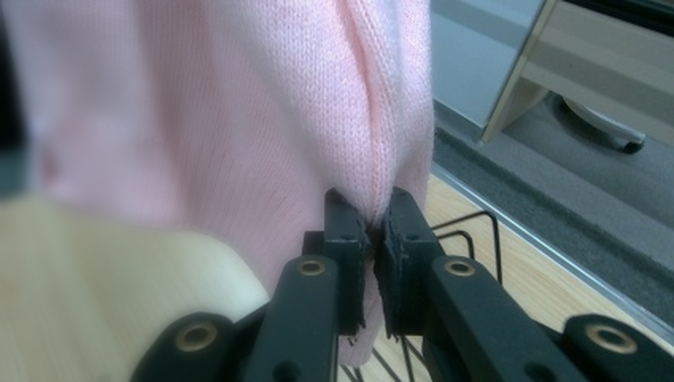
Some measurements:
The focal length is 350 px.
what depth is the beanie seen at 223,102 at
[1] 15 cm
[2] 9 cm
[1] 15 cm

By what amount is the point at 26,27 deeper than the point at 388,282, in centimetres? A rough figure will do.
6 cm

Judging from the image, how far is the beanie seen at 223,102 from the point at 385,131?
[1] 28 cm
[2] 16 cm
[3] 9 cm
[3] 9 cm

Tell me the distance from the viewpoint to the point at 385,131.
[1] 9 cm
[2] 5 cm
[1] 9 cm

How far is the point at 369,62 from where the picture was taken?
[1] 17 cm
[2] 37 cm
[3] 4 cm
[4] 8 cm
[4] 8 cm

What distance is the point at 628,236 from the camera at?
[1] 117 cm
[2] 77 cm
[1] 117 cm

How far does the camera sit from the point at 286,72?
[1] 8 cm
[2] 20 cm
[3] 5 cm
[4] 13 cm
[1] 8 cm

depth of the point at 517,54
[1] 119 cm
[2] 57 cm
[1] 119 cm

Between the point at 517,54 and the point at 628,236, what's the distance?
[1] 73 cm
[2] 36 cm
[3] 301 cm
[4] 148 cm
[1] 73 cm

